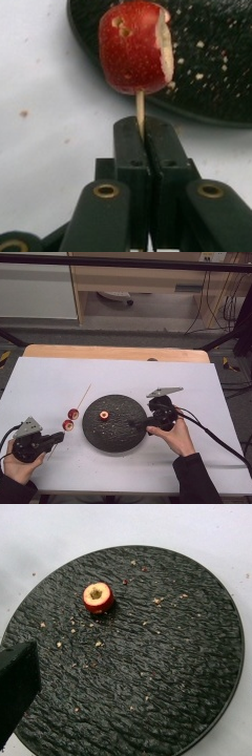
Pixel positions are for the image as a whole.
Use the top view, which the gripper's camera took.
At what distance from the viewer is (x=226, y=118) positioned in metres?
0.182

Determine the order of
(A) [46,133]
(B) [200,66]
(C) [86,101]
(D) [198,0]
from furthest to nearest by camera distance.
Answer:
(D) [198,0] > (B) [200,66] > (C) [86,101] > (A) [46,133]

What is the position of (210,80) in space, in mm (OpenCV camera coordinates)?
(60, -32, 218)

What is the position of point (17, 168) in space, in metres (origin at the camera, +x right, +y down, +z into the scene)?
(-0.058, 0.023, 0.158)

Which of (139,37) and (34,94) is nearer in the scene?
(139,37)

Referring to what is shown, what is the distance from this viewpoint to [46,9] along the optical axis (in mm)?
246

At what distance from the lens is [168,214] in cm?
7.4

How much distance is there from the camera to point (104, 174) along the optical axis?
8.1 cm

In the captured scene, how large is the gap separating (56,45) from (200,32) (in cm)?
12.0

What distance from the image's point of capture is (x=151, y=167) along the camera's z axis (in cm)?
8.0

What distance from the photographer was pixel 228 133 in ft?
0.676

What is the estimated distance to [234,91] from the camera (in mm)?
214

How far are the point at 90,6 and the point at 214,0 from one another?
0.127m

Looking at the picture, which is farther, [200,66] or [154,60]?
[200,66]

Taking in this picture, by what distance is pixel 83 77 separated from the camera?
0.684 ft

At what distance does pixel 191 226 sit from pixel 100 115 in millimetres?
132

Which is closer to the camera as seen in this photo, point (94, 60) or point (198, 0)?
point (94, 60)

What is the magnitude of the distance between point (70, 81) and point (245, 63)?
0.136 m

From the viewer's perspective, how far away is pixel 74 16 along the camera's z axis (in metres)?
0.212

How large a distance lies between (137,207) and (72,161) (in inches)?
3.84

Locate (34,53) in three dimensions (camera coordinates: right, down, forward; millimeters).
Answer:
(-66, -52, 213)

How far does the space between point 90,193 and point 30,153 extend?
10.8cm

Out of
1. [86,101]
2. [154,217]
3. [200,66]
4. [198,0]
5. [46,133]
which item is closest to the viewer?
[154,217]
